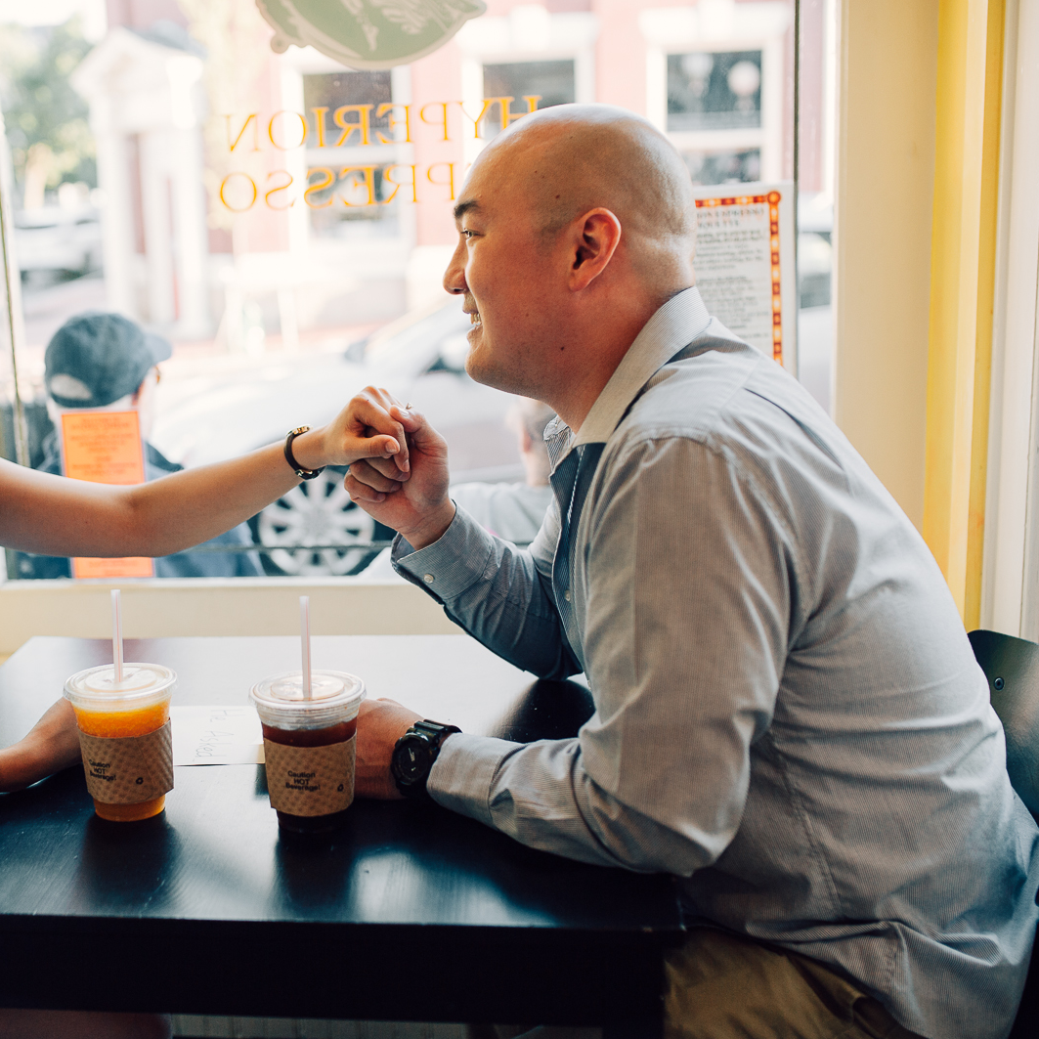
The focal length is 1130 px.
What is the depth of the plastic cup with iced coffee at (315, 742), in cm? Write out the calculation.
Endpoints: (313, 670), (313, 833)
Actual size ~ 16.7 cm
Size in the image = 833 - 670 = 163 px
Depth = focal length * actual size / size in the image = 1130 * 16.7 / 163 = 115.8 cm
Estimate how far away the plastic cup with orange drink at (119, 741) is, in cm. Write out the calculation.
Endpoints: (126, 662), (125, 820)
Actual size ~ 16.6 cm
Size in the image = sqrt((126 - 125)**2 + (820 - 662)**2) = 158 px
Depth = focal length * actual size / size in the image = 1130 * 16.6 / 158 = 118.7 cm
